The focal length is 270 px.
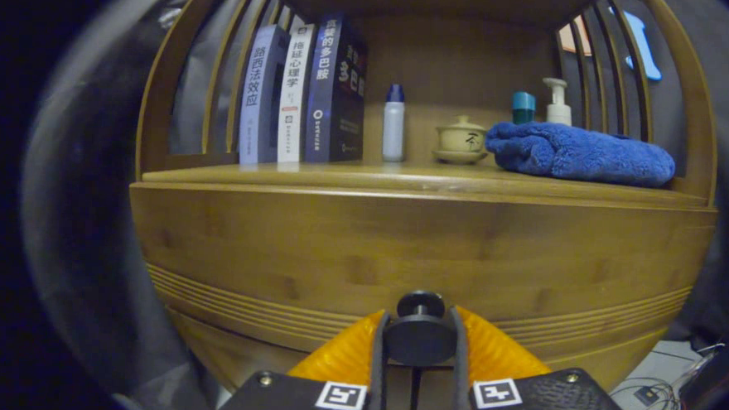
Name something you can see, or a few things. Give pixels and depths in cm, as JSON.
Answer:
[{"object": "bench", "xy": [351, 175], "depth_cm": 16.2}]

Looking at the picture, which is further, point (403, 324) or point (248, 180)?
point (248, 180)

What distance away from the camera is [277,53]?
0.352 metres

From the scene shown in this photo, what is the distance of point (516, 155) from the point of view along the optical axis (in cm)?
23.7

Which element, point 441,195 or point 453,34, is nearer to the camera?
point 441,195

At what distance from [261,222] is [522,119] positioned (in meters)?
0.423

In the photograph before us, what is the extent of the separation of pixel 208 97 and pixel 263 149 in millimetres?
129

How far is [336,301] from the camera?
0.545 feet

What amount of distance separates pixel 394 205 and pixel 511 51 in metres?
0.540

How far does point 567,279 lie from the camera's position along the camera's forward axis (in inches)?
5.18

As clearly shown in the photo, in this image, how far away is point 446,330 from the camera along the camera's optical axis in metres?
0.108

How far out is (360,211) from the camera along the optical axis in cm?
15.2

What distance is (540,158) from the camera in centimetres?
18.9

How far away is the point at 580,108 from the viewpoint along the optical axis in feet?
1.133

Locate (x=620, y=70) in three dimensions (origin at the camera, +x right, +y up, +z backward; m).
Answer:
(0.347, 0.236, -0.205)

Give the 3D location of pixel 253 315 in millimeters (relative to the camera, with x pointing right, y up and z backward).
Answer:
(-92, -95, -183)

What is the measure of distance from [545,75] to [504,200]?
510 mm

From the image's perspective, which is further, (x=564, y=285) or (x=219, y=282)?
(x=219, y=282)
